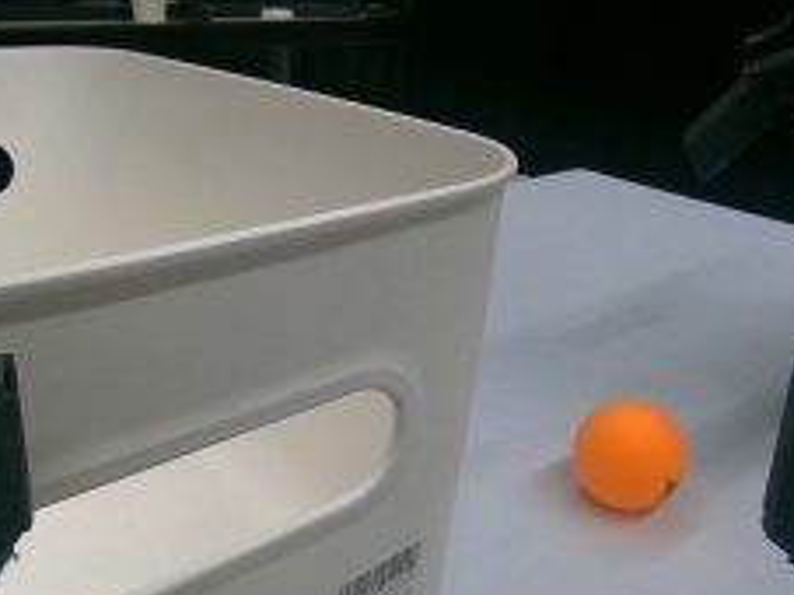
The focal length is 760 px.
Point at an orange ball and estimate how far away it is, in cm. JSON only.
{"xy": [631, 456], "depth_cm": 26.9}
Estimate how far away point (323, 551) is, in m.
0.16
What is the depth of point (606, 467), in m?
0.27
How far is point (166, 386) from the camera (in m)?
0.12
